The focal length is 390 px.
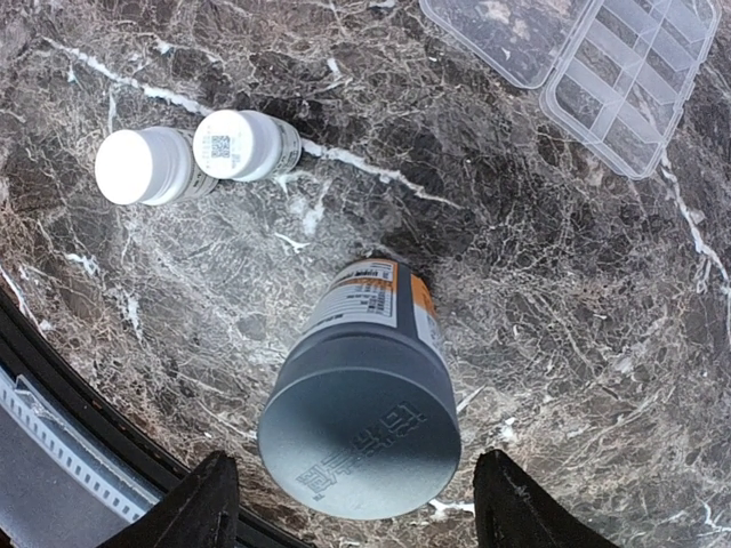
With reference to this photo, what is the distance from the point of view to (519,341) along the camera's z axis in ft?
0.621

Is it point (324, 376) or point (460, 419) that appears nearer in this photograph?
point (324, 376)

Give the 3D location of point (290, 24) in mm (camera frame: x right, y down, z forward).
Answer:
(-31, -120, 160)

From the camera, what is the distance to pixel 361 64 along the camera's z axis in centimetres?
16.2

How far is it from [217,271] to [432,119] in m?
0.130

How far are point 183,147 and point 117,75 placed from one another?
0.095 metres

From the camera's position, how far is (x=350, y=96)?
0.547 feet

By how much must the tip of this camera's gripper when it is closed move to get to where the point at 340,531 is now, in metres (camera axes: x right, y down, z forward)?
(-0.010, 0.130, 0.144)

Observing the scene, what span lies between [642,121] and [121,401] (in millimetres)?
357

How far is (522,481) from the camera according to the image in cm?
7.4

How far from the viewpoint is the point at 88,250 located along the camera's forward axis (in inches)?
7.90

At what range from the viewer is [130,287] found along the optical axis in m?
0.203

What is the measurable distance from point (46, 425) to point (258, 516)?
7.83 inches

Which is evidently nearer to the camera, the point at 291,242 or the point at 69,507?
the point at 291,242

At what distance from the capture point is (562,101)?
156mm

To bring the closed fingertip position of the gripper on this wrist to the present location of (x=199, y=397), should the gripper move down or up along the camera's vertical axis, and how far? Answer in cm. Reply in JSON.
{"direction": "down", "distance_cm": 2.3}

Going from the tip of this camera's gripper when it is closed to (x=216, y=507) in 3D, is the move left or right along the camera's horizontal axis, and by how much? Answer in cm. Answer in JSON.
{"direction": "left", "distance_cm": 3.4}

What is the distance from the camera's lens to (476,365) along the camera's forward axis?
0.195 m

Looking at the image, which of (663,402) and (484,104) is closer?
(484,104)

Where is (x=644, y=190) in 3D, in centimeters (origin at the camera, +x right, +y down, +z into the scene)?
(15.0, -4.4, 16.1)

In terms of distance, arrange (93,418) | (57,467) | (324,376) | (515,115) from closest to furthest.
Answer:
(324,376)
(515,115)
(93,418)
(57,467)

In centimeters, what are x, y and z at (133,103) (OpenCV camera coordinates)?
(-12.1, -9.3, 17.6)

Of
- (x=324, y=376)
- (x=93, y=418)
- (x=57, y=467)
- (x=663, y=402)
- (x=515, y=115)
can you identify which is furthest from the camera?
(x=57, y=467)

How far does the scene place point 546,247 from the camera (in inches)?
6.90

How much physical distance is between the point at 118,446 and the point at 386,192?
265 millimetres

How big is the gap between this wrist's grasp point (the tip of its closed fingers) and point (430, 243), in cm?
11.5
